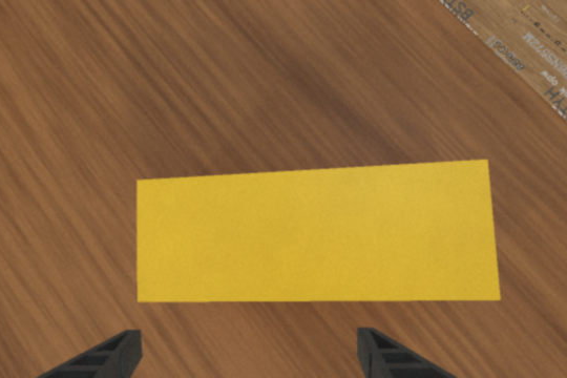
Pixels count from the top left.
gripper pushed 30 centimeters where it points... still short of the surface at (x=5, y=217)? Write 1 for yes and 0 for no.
0
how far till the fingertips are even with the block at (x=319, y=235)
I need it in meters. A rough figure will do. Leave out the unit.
0.06
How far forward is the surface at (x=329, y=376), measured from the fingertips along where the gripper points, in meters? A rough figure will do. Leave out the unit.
0.11
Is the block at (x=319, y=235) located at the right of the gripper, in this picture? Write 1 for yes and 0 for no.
1
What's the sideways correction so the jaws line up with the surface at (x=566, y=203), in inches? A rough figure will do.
7 right
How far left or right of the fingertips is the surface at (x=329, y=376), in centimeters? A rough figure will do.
4 right
